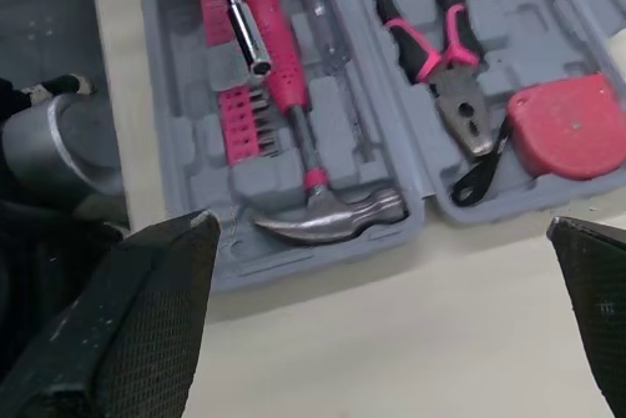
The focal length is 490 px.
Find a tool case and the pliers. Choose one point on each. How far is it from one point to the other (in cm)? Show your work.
Tool case: pixel (543, 31), depth ≈ 28.3 cm
Pliers: pixel (448, 71), depth ≈ 26.7 cm
Gap in the image plane ≈ 6.5 cm
Depth gap = 28.3 - 26.7 = 1.6 cm
Distance = √(gap in the image plane² + depth gap²) = √(6.5² + 1.6²) = 6.7 cm
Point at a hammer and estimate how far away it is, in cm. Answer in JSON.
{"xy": [332, 221], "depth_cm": 23.6}
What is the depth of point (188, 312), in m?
0.081
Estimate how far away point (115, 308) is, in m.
0.062
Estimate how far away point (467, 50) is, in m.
0.271
